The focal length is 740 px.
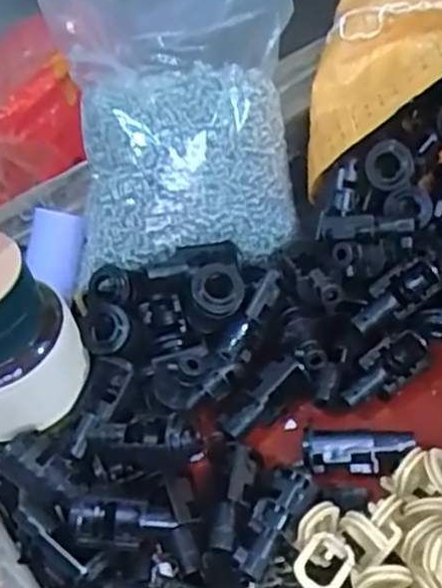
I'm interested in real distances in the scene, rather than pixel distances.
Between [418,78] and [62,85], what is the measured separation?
488 millimetres

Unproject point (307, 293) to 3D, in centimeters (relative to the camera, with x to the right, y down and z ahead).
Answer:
(4.8, 0.0, 40.1)

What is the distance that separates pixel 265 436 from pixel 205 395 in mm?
39

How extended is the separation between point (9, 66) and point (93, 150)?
1.522 feet

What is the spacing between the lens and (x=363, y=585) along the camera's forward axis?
11.86 inches

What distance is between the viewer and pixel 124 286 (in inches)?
16.57

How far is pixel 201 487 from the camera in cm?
36.8

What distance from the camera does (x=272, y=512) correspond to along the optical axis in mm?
330

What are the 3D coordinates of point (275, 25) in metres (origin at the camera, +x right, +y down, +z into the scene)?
(0.033, -0.160, 0.443)

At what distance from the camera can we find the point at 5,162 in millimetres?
770

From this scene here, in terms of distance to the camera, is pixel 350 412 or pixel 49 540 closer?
pixel 49 540

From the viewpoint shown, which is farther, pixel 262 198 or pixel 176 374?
pixel 262 198

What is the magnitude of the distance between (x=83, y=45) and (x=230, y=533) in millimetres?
285

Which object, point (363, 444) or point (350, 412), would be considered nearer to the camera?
point (363, 444)

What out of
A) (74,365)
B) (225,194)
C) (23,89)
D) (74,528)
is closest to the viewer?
(74,528)

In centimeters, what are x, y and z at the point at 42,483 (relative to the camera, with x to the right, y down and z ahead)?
(-8.5, 9.1, 35.2)

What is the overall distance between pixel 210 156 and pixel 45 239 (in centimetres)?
11.8

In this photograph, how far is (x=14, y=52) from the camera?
82.5 cm

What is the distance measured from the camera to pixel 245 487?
34.1 cm

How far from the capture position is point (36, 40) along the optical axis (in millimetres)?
796

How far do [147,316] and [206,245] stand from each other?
53mm

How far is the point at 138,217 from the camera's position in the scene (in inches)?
16.20

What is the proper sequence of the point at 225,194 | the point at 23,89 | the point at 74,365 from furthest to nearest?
the point at 23,89, the point at 225,194, the point at 74,365
